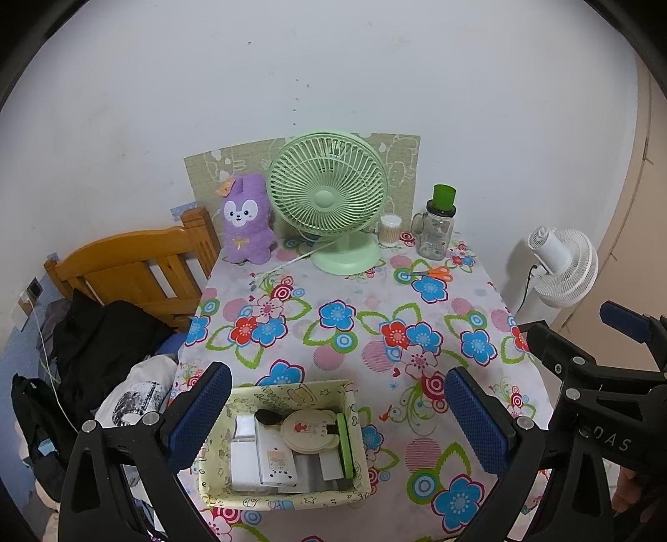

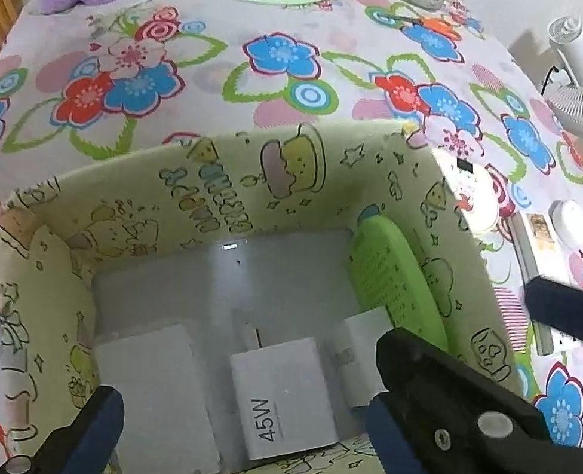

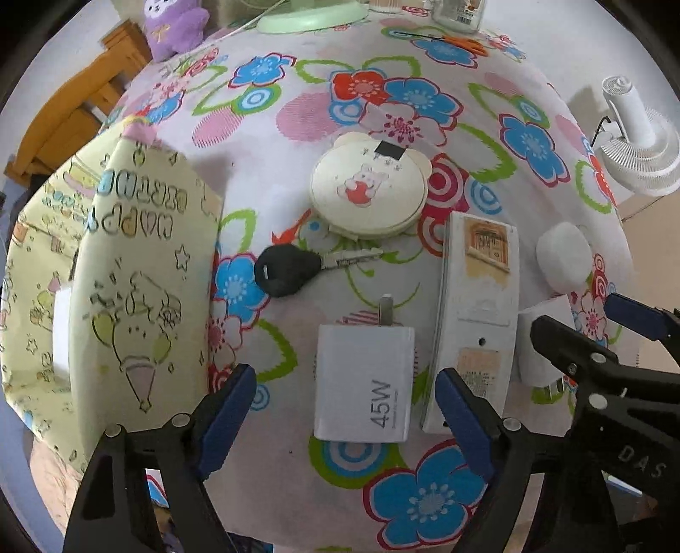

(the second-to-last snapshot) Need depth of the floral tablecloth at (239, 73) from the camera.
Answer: Roughly 31.1 centimetres.
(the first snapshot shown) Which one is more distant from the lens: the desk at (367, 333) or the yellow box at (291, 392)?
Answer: The desk.
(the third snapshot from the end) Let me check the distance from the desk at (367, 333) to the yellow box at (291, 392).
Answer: Somewhere around 21.0 centimetres.
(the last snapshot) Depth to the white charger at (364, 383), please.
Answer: About 11.3 centimetres.
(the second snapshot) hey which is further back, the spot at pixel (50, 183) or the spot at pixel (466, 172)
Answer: The spot at pixel (466, 172) is further.
